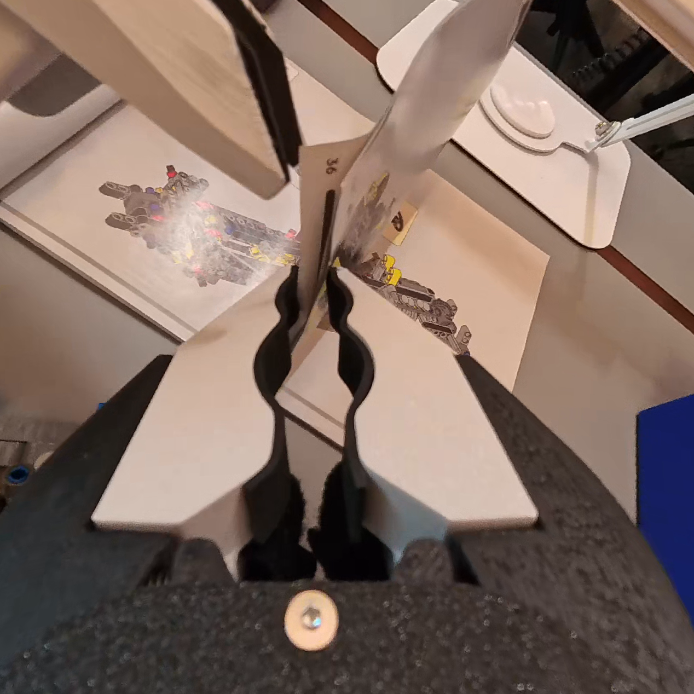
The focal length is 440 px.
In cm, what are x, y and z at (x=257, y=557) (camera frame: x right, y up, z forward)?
(-3.6, -7.9, 17.4)

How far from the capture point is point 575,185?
0.354 meters

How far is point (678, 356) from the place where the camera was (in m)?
0.335

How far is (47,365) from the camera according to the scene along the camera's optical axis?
0.533ft

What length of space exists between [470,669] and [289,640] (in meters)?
0.019

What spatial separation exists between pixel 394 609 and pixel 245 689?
0.018m

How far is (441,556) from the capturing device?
62 millimetres

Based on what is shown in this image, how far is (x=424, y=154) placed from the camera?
0.145m

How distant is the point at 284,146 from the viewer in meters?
0.080

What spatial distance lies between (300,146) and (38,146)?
153mm

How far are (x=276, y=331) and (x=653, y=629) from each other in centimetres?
7.8

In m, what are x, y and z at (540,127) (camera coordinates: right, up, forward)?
(0.150, 0.176, 0.347)

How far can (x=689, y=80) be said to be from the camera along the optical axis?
1474 millimetres

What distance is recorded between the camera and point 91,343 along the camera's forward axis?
0.562ft

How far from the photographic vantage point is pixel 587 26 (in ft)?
5.769

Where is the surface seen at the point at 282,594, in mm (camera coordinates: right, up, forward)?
(-8, -29, 54)
